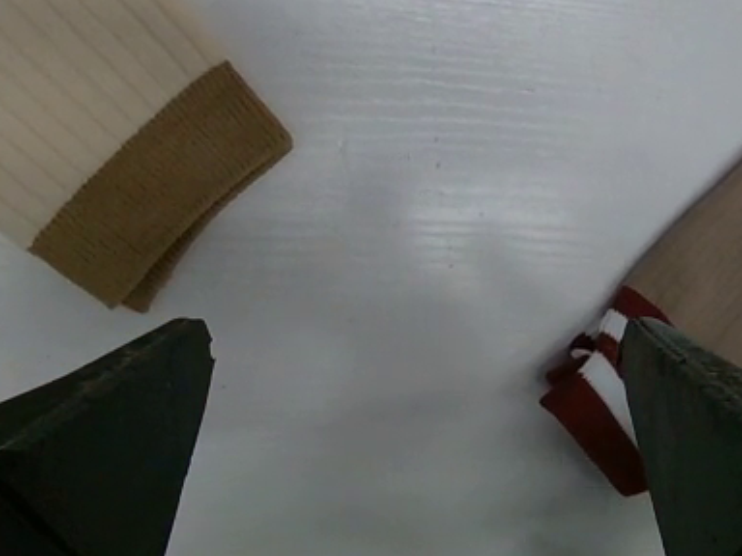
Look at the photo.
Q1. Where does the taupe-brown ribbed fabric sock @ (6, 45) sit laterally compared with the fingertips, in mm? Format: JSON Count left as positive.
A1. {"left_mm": 99}

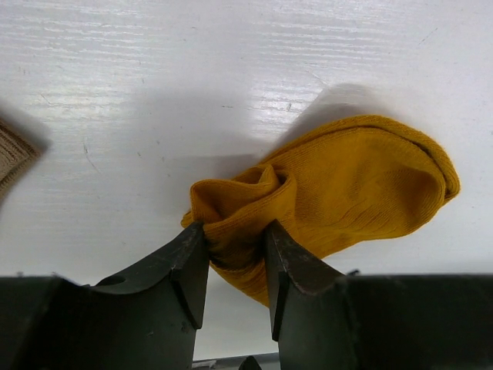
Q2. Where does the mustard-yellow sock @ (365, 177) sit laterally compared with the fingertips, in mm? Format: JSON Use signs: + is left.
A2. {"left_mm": -63}

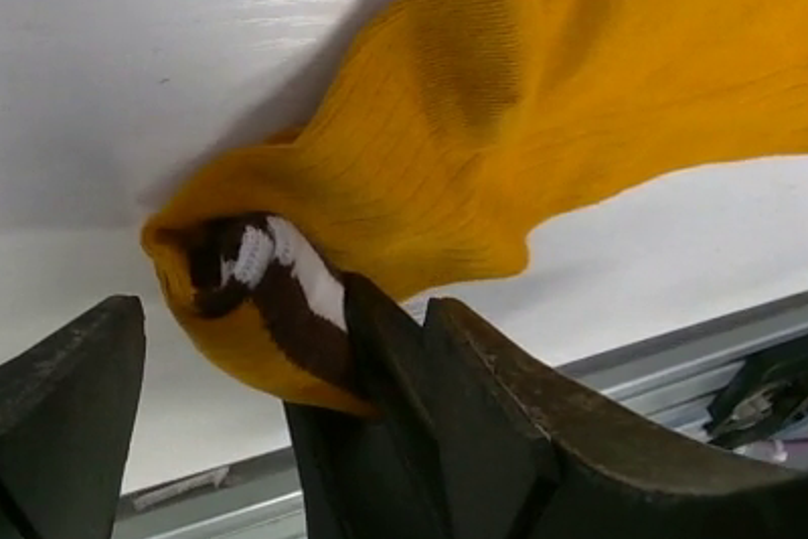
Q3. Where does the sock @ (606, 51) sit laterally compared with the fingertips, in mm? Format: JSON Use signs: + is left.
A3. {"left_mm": -68}

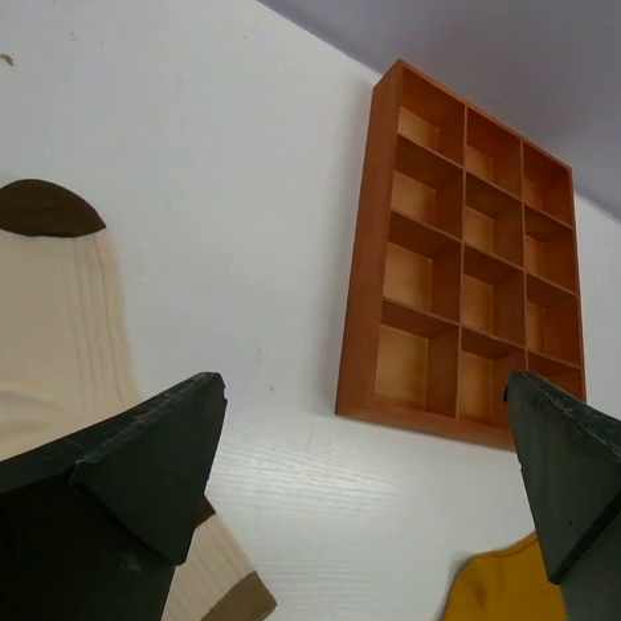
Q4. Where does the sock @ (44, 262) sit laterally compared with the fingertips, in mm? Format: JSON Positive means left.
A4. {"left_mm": 207}

